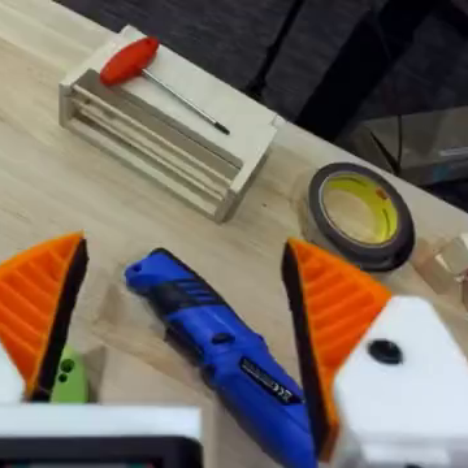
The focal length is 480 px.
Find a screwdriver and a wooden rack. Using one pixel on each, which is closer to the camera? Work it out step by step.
Screwdriver: pixel (226, 350), depth ≈ 34.4 cm
Wooden rack: pixel (169, 124), depth ≈ 42.6 cm
Compare the depths: 34.4 < 42.6
Answer: screwdriver
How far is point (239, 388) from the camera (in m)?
0.335
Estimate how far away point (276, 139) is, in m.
0.512
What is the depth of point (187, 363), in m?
0.373
